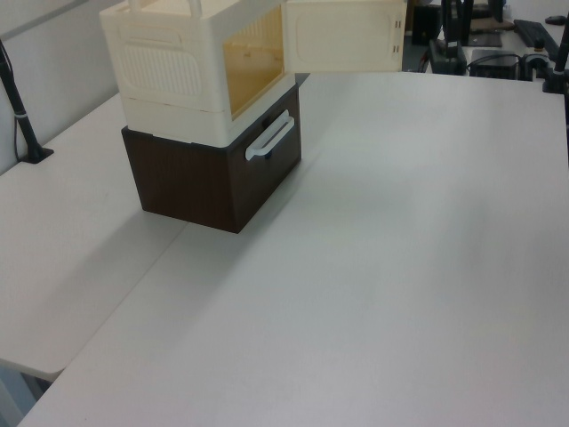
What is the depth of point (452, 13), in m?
0.967
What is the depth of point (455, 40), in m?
1.028
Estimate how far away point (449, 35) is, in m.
1.009
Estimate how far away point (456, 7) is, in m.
0.974
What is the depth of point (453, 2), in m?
0.973
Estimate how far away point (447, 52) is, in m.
1.051
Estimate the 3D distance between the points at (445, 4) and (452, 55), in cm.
10.1
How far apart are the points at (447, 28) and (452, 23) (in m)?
0.013
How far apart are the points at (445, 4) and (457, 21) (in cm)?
4.6
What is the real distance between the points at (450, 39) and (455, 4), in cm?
7.2
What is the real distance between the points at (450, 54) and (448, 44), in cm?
2.1
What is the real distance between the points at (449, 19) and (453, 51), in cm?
8.7
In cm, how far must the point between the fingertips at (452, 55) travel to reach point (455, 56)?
1.2
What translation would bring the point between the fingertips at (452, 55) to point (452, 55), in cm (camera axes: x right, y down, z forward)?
-0.3, 0.4, -1.5
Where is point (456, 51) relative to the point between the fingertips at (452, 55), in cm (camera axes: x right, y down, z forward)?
0.4, -0.4, -1.6
